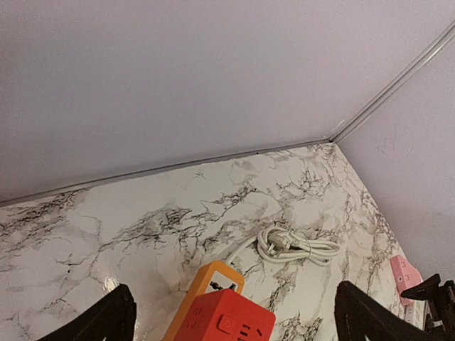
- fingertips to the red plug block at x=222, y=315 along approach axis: 41 millimetres
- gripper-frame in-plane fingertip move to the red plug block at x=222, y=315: 9 millimetres to the left and 79 millimetres down
